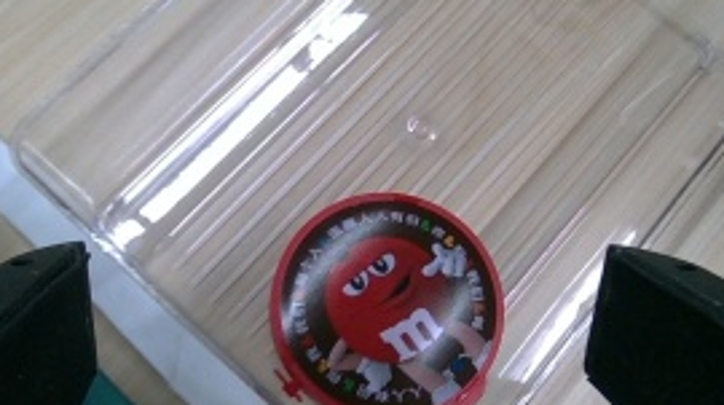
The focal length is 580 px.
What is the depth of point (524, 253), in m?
0.247
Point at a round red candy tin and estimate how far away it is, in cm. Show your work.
Position in the image: (390, 304)
Edge pixels: (272, 308), (502, 308)
Size in pixels = 502 − 272 = 230 px
Real size ≈ 6.3 cm
Distance = focal length × real size ÷ size in pixels = 580 × 6.3 ÷ 230 = 15.9 cm
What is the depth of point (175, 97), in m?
0.256
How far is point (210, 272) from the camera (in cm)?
24.1
